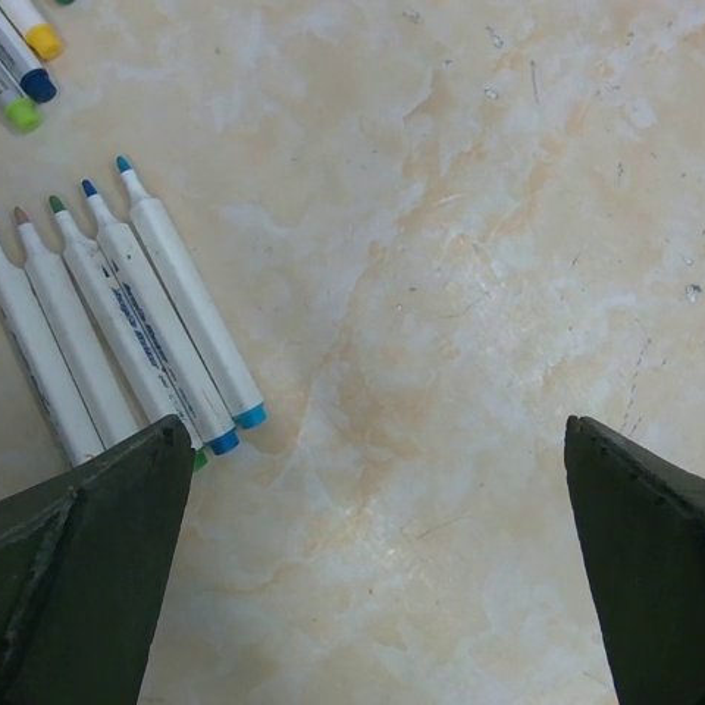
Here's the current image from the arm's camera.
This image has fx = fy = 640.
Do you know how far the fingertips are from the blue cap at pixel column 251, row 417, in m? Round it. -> roughly 0.10 m
